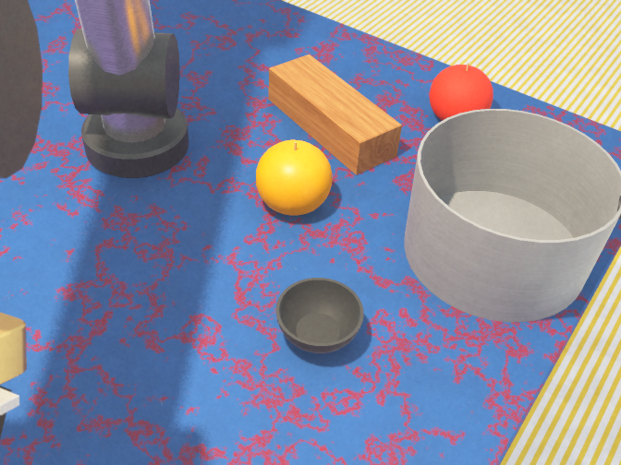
distance camera to the bowl near (319,315) = 0.71 m
camera-to-pixel (513,313) distance = 0.71 m
Euclidean distance the pot near (521,199) to the bowl near (319,315) = 0.30 m
depth of the pot near (521,199) = 0.85 m
the block near (334,113) depth estimate = 0.87 m
additional distance pixel (609,393) beyond pixel (165,63) = 0.68 m
